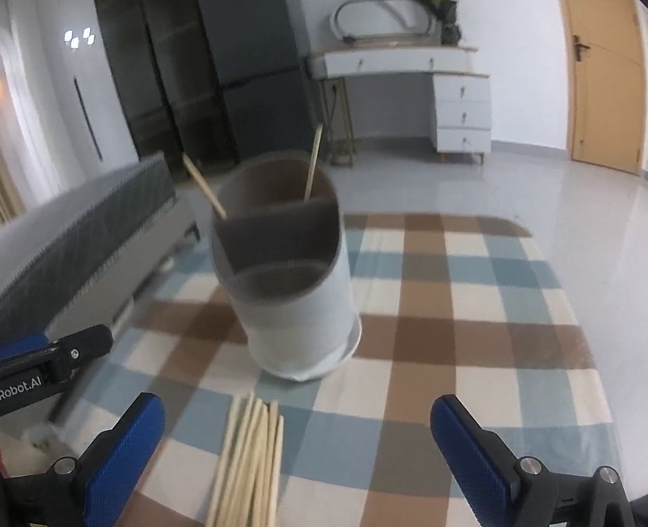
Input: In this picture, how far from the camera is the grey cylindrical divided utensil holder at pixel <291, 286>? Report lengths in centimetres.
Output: The camera is 24.5 cm from the grey cylindrical divided utensil holder at pixel <291, 286>.
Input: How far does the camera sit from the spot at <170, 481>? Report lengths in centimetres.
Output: I'd estimate 20.6 cm.
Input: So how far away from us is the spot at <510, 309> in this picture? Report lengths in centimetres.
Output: Roughly 32.3 cm.
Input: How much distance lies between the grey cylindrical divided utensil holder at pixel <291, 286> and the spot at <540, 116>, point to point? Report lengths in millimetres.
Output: ~2545 mm
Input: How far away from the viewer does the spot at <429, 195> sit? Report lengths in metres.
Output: It's 1.445 m away.
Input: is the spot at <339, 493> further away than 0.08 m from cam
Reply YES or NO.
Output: YES.
